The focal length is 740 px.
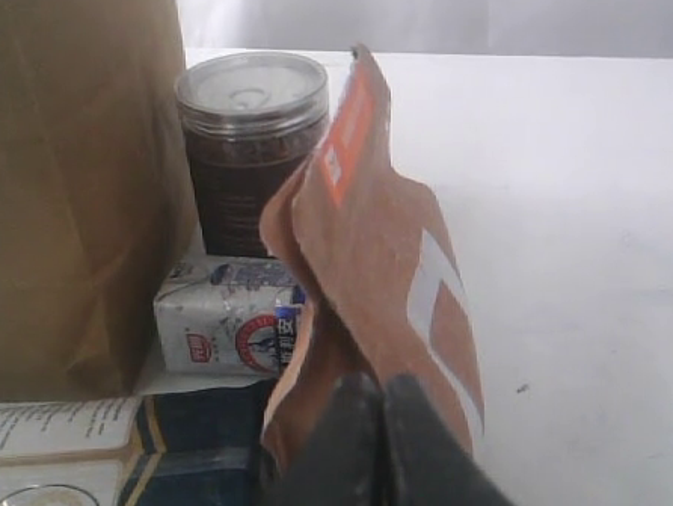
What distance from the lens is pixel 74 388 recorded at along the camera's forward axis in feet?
1.199

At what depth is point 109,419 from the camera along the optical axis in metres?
0.317

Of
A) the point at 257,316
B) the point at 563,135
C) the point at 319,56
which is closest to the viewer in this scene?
the point at 257,316

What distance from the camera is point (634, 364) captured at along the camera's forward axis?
1.209ft

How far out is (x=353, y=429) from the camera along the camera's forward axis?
9.8 centimetres

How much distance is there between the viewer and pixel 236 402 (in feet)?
1.065

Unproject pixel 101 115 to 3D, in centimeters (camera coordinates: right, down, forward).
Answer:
(-10.0, -5.9, 32.2)

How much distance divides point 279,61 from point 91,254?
0.478 ft

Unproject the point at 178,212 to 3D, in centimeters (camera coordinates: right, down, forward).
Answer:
(-9.0, -2.3, 42.9)

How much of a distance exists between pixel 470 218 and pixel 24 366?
28.0cm

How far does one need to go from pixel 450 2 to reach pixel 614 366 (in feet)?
1.711

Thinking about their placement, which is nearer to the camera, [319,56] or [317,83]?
[317,83]

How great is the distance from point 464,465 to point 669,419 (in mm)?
291

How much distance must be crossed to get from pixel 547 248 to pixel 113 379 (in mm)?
262

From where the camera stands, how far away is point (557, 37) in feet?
2.540

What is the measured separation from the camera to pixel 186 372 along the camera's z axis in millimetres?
373

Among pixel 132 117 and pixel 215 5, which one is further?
pixel 215 5

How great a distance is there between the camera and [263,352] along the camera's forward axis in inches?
14.00

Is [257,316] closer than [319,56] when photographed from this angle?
Yes

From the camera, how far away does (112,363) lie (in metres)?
0.356

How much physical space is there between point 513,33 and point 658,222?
376 mm

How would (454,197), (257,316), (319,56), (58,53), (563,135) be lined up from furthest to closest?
(319,56) → (563,135) → (454,197) → (257,316) → (58,53)

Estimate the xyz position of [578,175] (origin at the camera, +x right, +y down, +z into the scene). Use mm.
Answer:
(174, -55, 529)
